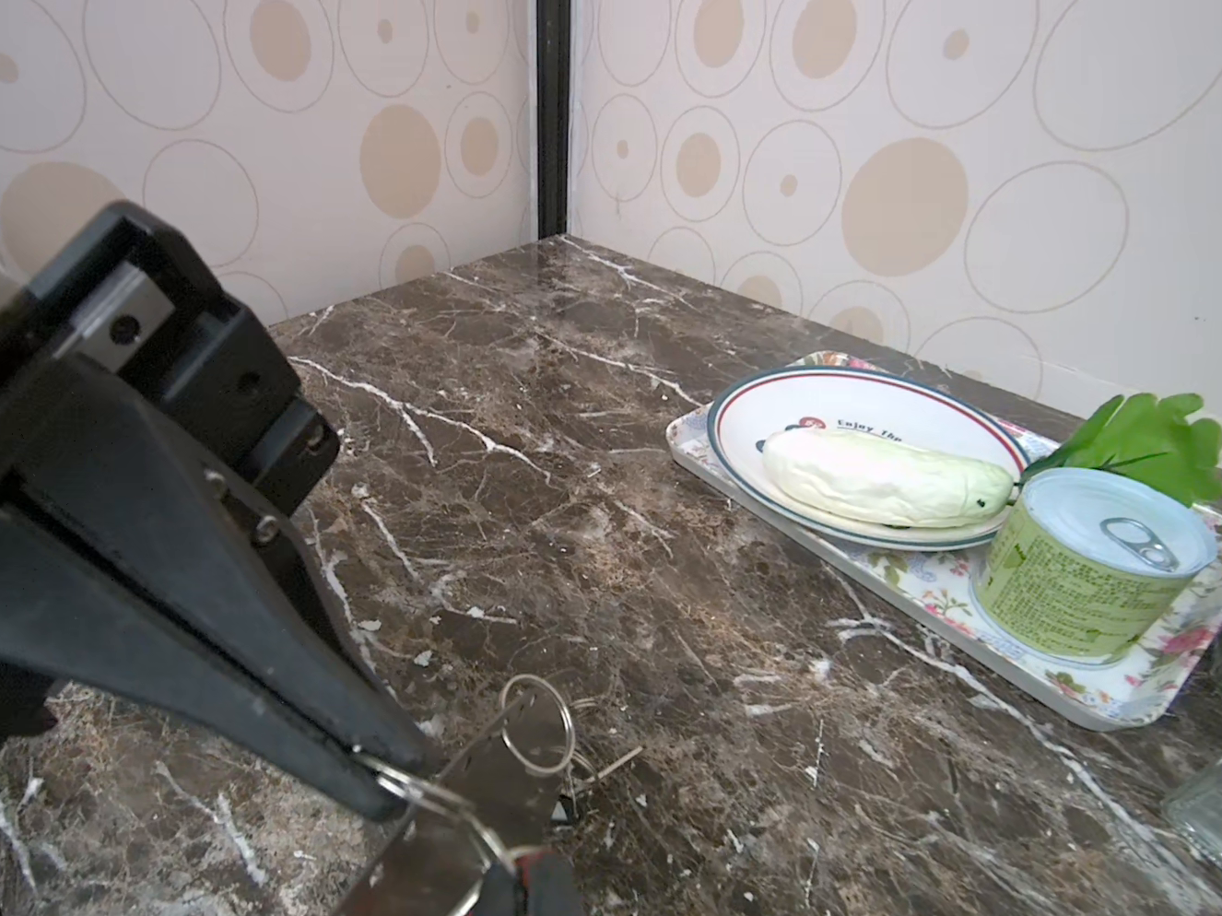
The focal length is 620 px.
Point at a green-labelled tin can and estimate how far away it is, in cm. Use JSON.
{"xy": [1096, 555], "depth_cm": 28.1}
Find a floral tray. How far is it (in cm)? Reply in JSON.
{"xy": [1109, 697], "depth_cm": 29.9}
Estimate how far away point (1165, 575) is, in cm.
27.2
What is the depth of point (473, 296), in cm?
67.6
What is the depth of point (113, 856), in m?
0.26
